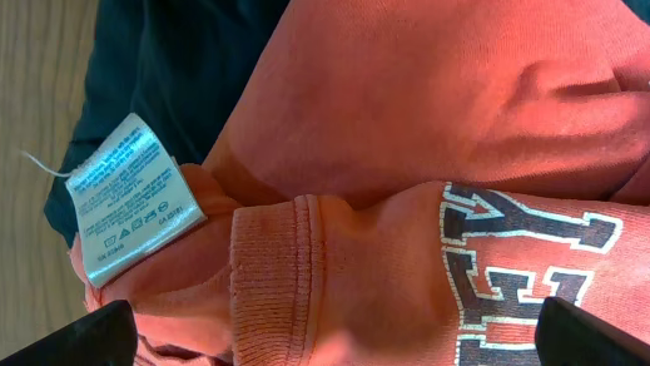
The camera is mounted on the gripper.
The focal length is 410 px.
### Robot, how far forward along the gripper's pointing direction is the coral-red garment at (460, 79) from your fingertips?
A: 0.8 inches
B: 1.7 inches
B: 1.7 inches

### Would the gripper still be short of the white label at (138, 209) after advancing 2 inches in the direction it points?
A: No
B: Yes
A: No

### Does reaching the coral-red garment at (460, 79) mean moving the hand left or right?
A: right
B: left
A: right

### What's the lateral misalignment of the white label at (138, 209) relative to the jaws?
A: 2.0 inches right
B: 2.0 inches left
B: 2.0 inches left

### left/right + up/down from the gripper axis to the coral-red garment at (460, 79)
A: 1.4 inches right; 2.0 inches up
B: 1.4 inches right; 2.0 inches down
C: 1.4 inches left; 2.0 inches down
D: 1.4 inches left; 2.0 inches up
A: 1.4 inches right; 2.0 inches up

